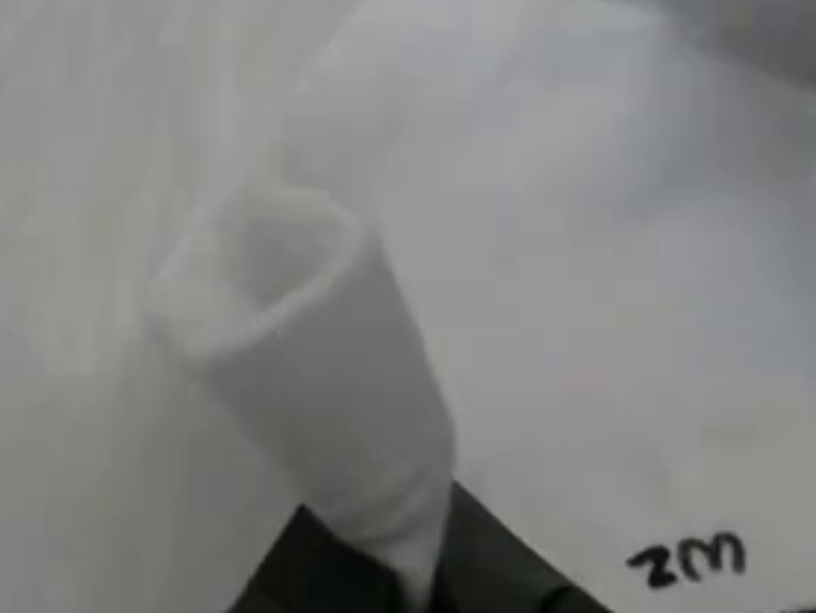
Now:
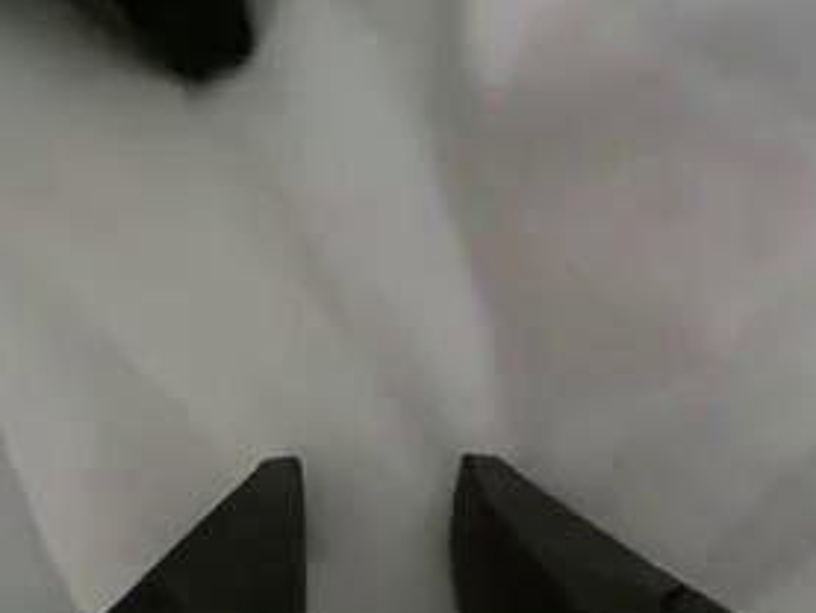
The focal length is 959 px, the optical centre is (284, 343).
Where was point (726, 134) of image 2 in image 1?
out of view
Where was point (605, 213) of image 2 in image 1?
out of view
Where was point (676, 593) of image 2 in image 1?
on the gripper
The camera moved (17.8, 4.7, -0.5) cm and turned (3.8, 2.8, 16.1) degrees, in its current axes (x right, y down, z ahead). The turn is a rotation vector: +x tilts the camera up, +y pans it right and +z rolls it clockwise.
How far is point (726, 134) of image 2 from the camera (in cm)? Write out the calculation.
Match in image 1: out of view, so can't triangulate
Estimated depth: about 11.8 cm
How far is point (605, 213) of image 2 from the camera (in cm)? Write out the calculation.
Match in image 1: out of view, so can't triangulate
Estimated depth: about 11.8 cm
